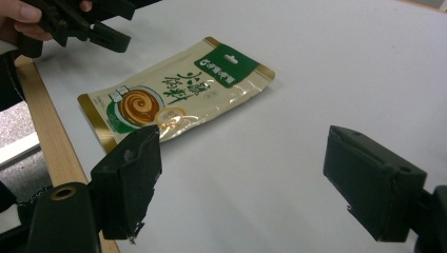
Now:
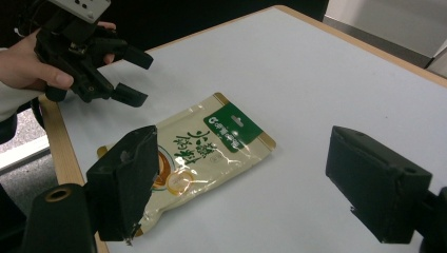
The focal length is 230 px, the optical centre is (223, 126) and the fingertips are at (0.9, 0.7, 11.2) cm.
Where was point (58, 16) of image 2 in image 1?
out of view
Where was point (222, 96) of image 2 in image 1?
[214, 39]
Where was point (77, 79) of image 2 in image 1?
[45, 12]
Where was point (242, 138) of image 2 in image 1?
[237, 74]
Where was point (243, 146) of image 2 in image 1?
[238, 80]
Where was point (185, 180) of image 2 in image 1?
[176, 115]
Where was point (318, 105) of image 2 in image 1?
[318, 42]
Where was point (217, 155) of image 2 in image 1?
[211, 92]
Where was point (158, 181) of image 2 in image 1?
[145, 118]
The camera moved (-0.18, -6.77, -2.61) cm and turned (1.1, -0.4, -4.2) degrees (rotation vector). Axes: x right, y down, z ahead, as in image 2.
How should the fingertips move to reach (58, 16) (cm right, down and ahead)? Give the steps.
Same point in image 1: out of view, so can't triangulate
Estimated depth ~ 24.0 cm
Right of the camera ~ -17.4 cm
Down from the camera ~ -11.6 cm
Offset = (right, down, depth) - fingertips = (-17.4, -11.6, 24.0) - (0.9, 0.7, 11.2) = (-18.3, -12.3, 12.8) cm
Would the fingertips close on that exact spot? no
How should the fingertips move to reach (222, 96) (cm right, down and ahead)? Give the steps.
Same point in image 1: (214, 39)
Lens distortion: small
With the camera's turn undone = (214, 39) rotated by (-1.1, 0.4, 4.2) degrees = (222, 44)
Shift in y = 44 - 96 = -52 px
Pixels from centre = 44 - 126 = -82 px
Depth = (focal length * move down - pixels from centre * move ahead) / shift = (230 * (-6.77) - (-82) * (-2.61)) / (-52) = (-1557.1 - 214.02) / (-52) = -1771.12 / (-52) = 34.1 cm
Right of the camera ~ 0.0 cm
Down from the camera ~ -4.4 cm
Offset = (right, down, depth) - fingertips = (0.0, -4.4, 34.1) - (0.9, 0.7, 11.2) = (-0.9, -5.1, 22.9) cm
Would the fingertips close on that exact spot? no
